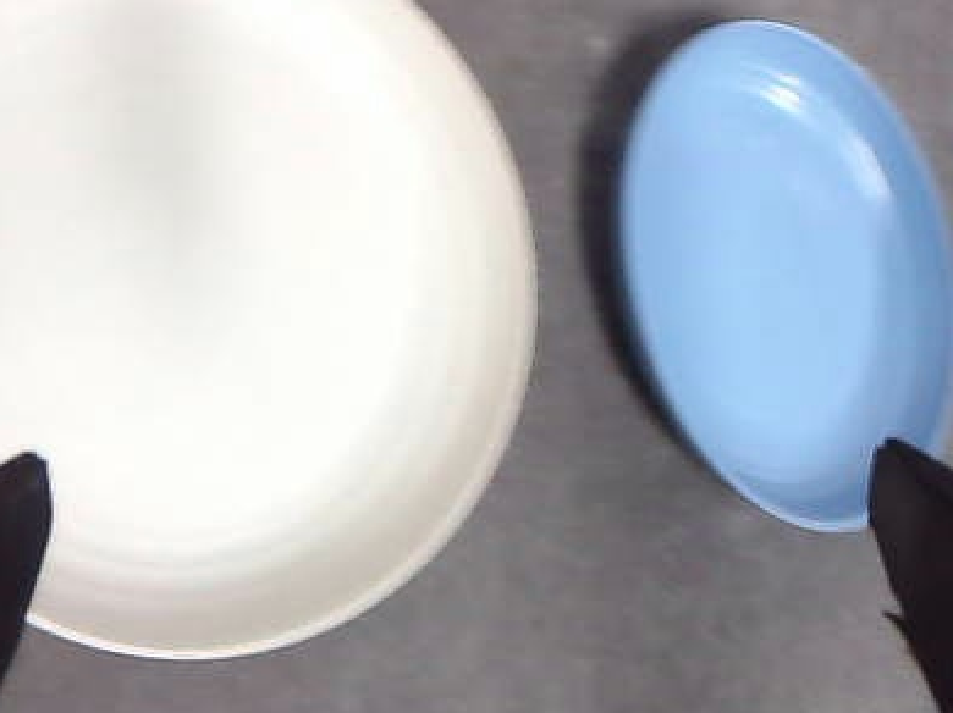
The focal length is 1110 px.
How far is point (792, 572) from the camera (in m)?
0.44
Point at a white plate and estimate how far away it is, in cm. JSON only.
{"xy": [164, 267], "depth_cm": 31.2}
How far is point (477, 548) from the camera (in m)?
0.35
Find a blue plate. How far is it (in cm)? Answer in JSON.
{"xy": [785, 272], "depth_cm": 45.3}
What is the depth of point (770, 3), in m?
0.50
